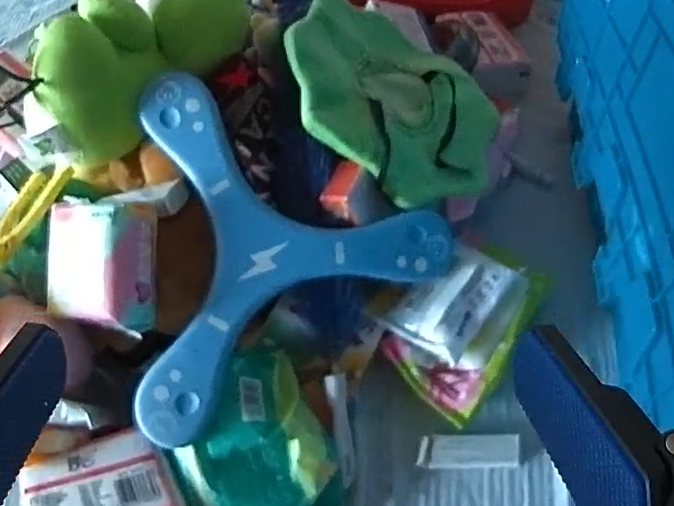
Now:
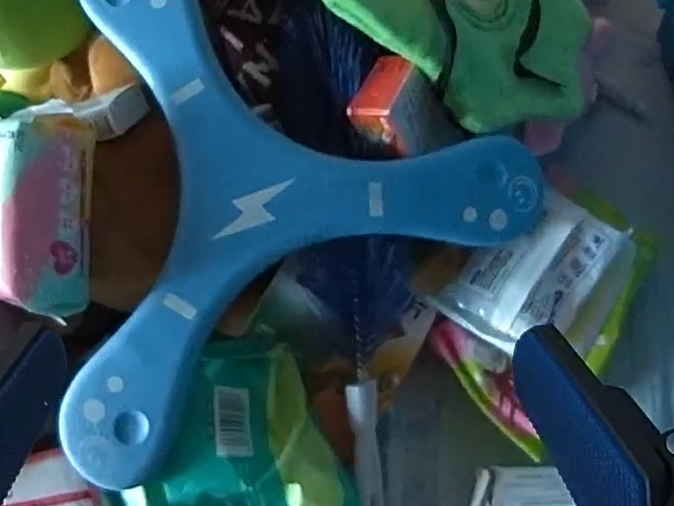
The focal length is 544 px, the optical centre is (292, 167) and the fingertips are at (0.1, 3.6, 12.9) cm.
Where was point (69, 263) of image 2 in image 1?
[145, 297]
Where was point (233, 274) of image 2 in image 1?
[252, 302]
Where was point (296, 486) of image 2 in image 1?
[295, 440]
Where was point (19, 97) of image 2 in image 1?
[84, 183]
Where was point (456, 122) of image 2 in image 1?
[391, 202]
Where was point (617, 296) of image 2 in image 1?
[512, 315]
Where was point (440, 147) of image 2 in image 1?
[380, 219]
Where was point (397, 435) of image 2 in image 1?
[361, 416]
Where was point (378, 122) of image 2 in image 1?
[340, 204]
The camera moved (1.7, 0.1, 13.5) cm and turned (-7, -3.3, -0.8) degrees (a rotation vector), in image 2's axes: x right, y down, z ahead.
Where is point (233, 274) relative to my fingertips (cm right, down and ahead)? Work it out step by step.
In image 1: (252, 302)
Lens distortion: small
With the camera's turn undone = (252, 302) rotated by (7, 3.3, 0.8) degrees = (283, 233)
Disparity in x = 283 − 233 = 50 px
Pixels from centre = 283 − 292 = -9 px
Depth = (focal length × move right − pixels from centre × move ahead) ÷ disparity = (544 × 1.7 − (-9) × 13.5) ÷ 50 = (924.8 − (-121.5)) ÷ 50 = 1046.3 ÷ 50 = 20.9 cm
Right of the camera = (x − centre x) × depth ÷ focal length = (233 − 292) × 20.9 ÷ 544 = -2.3 cm
Down from the camera = (y − centre y) × depth ÷ focal length = (274 − 167) × 20.9 ÷ 544 = 4.1 cm
From the fingertips = (right, down, depth) − fingertips = (-2.3, 4.1, 20.9) − (0.1, 3.6, 12.9) = (-2.4, 0.5, 8.0) cm
Between the fingers? no
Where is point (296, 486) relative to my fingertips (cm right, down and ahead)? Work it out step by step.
In image 1: (295, 440)
Lens distortion: noticeable, but triangulation still works here
With the camera's turn undone = (295, 440) rotated by (7, 3.3, 0.8) degrees = (322, 362)
Disparity in y = 362 − 486 = -124 px
Pixels from centre = 362 − 167 = 195 px
Depth = (focal length × move down − pixels from centre × move ahead) ÷ disparity = (544 × 0.1 − 195 × 13.5) ÷ (-124) = (54.4 − 2632.5) ÷ (-124) = -2578.1 ÷ (-124) = 20.8 cm
Right of the camera ≈ 0.2 cm
Down from the camera ≈ 13.9 cm
From the fingertips = (right, down, depth) − fingertips = (0.2, 13.9, 20.8) − (0.1, 3.6, 12.9) = (0.1, 10.3, 7.9) cm
Between the fingers? no
